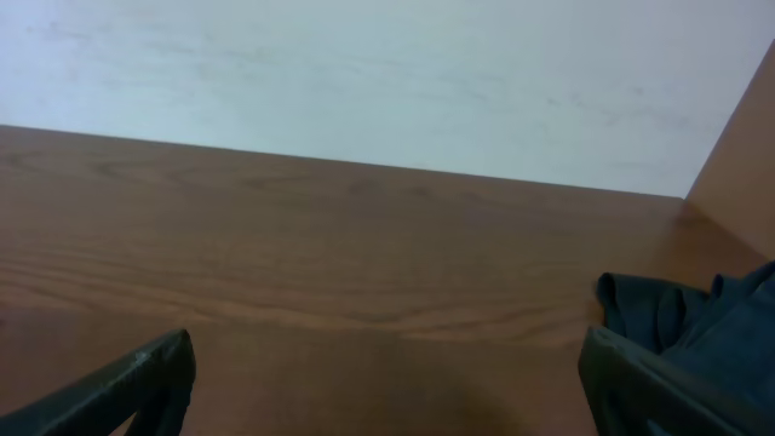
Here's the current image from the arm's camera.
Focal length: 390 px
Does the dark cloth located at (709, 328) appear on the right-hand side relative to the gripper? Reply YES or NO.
YES
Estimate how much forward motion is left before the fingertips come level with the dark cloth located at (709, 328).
17.8 cm
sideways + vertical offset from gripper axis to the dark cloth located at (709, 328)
right: 26.1 cm, down: 14.2 cm
